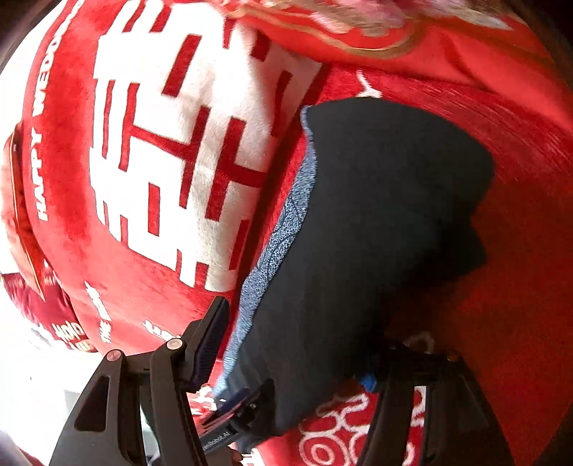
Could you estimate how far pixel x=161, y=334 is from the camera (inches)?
16.5 in
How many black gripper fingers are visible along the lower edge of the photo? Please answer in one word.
Two
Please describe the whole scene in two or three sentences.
A dark, rounded item with a bluish-grey textured edge rests at the centre on red material with a pale decorative pattern. To its left is red packaging bearing a large blocky white design and smaller white markings, and more red material is seen at the top right. The black jaws of a gripper extend into view from the bottom of this strongly curved wide-angle image.
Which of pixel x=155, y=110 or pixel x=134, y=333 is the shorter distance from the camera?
pixel x=155, y=110
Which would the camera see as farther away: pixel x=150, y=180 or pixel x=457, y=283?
pixel x=150, y=180
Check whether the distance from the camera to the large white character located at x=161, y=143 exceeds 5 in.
yes
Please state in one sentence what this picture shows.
The picture shows a dark, soft-looking item lying on a red patterned surface beside red packaging with bold white markings, with a black gripper in the foreground.
